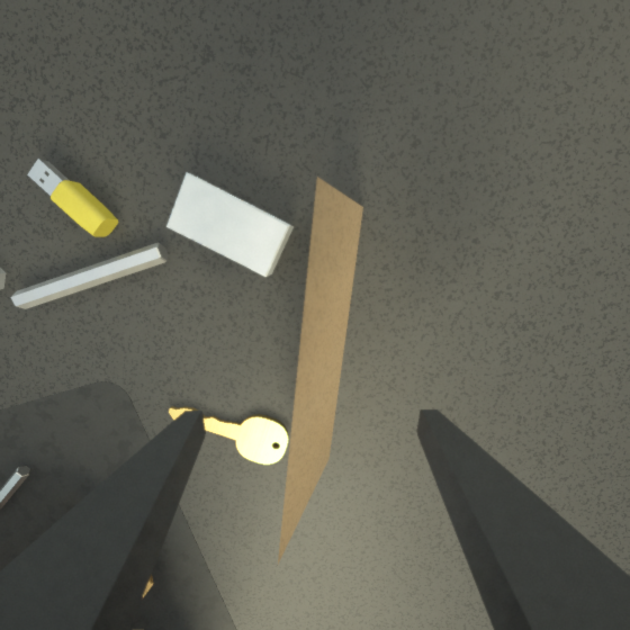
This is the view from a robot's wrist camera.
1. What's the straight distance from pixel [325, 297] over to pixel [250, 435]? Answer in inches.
3.4
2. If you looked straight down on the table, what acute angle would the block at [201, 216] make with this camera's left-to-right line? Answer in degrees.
27
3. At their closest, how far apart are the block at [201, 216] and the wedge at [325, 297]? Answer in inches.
0.4
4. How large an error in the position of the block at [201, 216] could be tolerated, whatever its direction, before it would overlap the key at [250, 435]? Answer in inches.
2.6
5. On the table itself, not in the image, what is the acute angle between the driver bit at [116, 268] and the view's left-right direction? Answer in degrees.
18
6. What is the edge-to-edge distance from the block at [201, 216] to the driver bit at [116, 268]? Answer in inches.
0.4
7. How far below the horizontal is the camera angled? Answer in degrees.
77
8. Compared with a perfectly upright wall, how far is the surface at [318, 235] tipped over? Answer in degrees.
16
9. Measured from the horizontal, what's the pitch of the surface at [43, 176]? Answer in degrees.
0
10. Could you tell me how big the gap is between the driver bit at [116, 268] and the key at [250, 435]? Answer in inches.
2.5
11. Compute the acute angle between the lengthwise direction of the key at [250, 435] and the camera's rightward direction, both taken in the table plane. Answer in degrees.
18
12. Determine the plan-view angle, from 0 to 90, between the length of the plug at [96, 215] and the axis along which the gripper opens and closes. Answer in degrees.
44
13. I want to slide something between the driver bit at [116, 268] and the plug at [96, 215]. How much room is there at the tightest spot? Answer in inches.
0.4
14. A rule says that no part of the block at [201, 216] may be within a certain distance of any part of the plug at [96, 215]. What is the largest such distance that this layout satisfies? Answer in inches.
1.0
